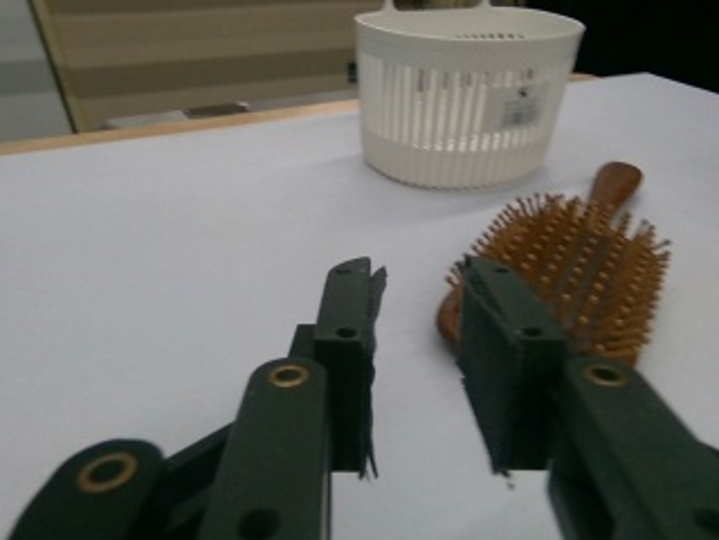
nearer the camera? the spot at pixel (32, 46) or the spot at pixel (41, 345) the spot at pixel (41, 345)
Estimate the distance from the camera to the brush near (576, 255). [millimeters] about 224 mm
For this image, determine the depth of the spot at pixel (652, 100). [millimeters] about 539 mm
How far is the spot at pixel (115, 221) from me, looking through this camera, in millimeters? about 305 mm
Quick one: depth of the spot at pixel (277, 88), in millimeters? about 1499 mm
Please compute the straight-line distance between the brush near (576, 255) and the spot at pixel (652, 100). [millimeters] about 430 mm
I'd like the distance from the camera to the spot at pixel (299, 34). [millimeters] about 1427 mm
